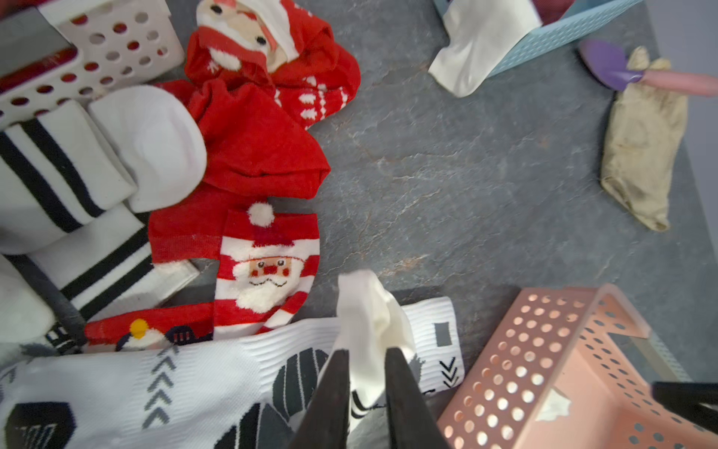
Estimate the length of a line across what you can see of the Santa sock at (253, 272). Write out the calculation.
Real size ≈ 7.4 cm
Edges: (219, 268), (313, 280)
Apparent size = √((313 - 219)² + (280 - 268)²) = 95 px
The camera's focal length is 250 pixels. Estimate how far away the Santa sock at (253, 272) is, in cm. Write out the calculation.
Distance from the camera = focal length · real size / apparent size = 250 · 7.4 / 95 = 19.5 cm
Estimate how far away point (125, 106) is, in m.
0.170
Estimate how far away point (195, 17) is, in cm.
22.9
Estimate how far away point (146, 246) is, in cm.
19.4
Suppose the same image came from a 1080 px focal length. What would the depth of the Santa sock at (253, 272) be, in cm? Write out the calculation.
Distance from the camera = focal length · real size / apparent size = 1080 · 7.4 / 95 = 84.1 cm
